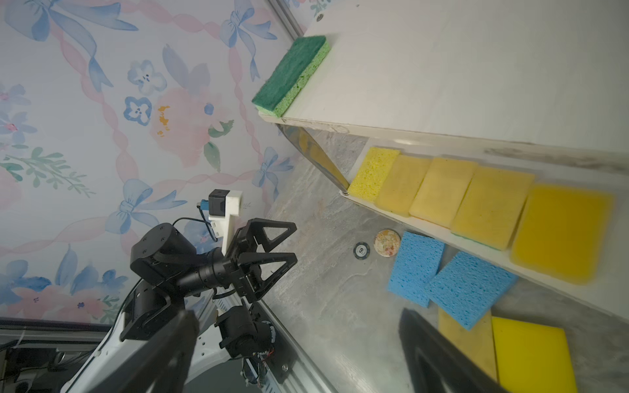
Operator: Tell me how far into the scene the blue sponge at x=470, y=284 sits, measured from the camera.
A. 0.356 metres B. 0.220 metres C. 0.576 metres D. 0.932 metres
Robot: A
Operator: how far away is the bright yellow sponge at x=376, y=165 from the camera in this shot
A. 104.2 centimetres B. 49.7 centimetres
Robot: B
